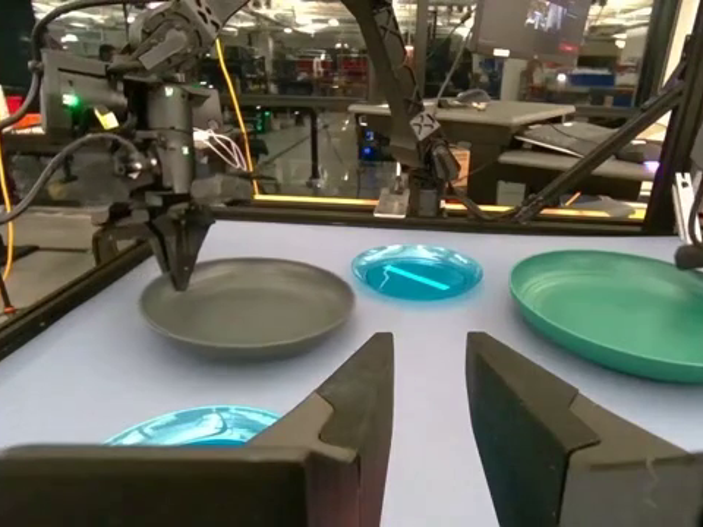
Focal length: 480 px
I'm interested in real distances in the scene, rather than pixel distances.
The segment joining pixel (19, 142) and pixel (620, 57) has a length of two thousand nine hundred eighty-seven millimetres.
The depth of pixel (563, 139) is one thousand fifty-five millimetres.
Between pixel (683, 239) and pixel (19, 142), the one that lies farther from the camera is pixel (19, 142).
